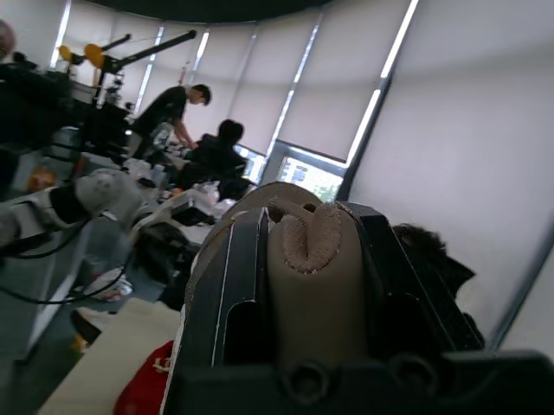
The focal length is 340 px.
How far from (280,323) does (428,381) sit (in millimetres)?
28

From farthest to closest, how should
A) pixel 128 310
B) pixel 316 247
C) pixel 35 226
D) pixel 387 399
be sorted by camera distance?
pixel 128 310, pixel 35 226, pixel 316 247, pixel 387 399

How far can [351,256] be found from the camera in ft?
0.231

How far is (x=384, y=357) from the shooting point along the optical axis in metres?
0.063

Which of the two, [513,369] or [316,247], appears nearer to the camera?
[513,369]

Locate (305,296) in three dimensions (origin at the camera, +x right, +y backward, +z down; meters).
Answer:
(0.005, -0.068, 0.018)

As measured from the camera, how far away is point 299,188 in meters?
0.111

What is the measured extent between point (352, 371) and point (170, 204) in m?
0.470

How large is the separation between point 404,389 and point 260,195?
0.079 meters

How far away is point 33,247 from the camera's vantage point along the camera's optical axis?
1.585 ft

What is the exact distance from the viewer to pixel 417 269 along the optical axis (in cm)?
6.3

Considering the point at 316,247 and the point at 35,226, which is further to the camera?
the point at 35,226

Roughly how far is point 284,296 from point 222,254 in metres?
0.016

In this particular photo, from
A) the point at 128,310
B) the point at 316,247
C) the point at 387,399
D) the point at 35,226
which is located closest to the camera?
the point at 387,399

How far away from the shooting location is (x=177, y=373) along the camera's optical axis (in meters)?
0.061

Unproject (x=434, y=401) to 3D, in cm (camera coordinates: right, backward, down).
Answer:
(2.3, -4.9, 2.9)

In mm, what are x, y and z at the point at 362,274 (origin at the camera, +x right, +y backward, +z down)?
(17, -70, 14)

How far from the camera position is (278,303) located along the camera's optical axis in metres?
0.068

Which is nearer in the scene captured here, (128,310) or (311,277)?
(311,277)

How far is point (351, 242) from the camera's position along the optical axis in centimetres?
7.2

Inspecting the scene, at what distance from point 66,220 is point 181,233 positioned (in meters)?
0.170

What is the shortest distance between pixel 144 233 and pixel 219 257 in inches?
17.43

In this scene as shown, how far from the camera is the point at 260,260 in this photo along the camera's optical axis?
68 mm
